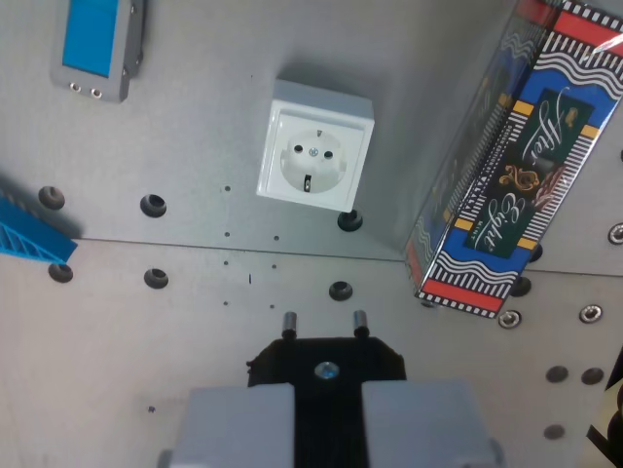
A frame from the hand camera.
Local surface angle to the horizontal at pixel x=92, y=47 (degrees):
0
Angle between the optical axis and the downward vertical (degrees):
27
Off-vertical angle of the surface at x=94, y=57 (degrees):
89
